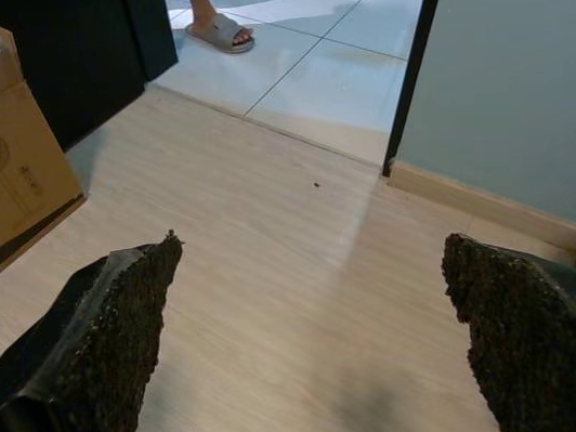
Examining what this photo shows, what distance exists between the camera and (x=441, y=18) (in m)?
0.75

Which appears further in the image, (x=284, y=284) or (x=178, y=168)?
(x=178, y=168)

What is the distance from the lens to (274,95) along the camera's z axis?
1.25 metres

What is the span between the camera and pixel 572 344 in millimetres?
66

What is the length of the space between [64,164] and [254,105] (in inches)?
20.99

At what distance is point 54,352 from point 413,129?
92.7 cm

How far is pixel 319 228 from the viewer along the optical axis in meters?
0.95

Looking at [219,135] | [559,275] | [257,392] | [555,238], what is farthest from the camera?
[219,135]

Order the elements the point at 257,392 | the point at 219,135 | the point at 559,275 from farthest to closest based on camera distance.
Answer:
the point at 219,135 → the point at 257,392 → the point at 559,275

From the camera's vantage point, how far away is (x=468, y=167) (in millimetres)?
908

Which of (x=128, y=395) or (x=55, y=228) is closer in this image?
(x=128, y=395)

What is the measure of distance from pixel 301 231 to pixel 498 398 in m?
0.86

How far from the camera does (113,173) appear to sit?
3.447ft

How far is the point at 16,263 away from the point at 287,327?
580mm

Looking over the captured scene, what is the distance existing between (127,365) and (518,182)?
0.93 meters

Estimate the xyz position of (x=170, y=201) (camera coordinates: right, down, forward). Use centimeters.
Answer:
(-27.0, -3.2, 99.5)

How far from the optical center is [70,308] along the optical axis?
7.0 cm

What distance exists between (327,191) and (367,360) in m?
0.40

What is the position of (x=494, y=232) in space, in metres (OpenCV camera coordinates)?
(0.434, 0.034, 0.948)

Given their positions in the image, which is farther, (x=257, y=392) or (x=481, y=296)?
(x=257, y=392)

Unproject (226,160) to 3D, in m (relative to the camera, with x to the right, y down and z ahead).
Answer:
(-0.152, -0.136, 1.082)

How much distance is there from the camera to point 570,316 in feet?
0.22

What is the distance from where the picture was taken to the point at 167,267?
0.10 meters
